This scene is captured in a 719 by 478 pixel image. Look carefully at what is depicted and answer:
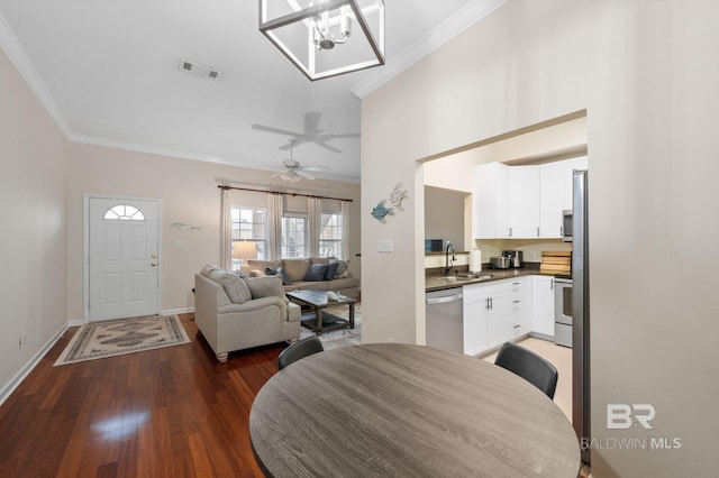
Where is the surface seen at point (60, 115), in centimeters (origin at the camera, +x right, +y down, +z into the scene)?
(-380, -157, 368)

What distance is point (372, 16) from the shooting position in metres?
2.13

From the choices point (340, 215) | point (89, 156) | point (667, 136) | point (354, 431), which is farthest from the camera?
point (340, 215)

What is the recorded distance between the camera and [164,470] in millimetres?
1646

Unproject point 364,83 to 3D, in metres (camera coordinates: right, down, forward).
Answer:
(0.05, -1.57, 2.93)

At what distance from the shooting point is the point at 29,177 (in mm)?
2920

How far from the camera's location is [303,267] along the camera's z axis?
614cm

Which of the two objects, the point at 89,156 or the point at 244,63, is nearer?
the point at 244,63

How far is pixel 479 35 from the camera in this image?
6.59ft

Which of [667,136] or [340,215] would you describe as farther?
[340,215]

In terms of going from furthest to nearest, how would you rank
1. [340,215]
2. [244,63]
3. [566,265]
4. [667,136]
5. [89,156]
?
[340,215]
[89,156]
[566,265]
[244,63]
[667,136]

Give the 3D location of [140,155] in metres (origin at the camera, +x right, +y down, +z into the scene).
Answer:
(-3.65, -1.40, 4.85)

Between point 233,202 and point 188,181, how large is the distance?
837 millimetres

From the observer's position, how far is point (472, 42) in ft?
6.73

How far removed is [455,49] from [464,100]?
0.43m

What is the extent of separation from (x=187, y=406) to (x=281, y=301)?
4.72 feet

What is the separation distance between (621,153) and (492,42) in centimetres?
112

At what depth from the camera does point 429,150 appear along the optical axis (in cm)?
234

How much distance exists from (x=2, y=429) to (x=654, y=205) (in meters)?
4.05

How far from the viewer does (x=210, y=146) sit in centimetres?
485

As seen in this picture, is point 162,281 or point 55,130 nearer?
point 55,130

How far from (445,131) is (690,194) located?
1393 millimetres

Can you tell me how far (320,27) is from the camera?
4.29 ft
